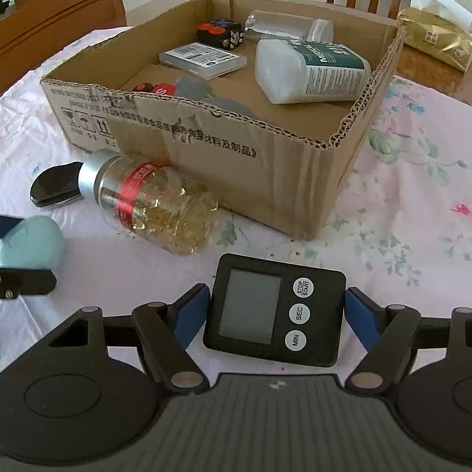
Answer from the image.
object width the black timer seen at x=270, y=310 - 6.0 cm
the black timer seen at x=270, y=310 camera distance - 13.3 cm
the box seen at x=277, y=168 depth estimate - 14.1 cm
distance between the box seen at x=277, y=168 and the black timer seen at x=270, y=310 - 6.5 cm
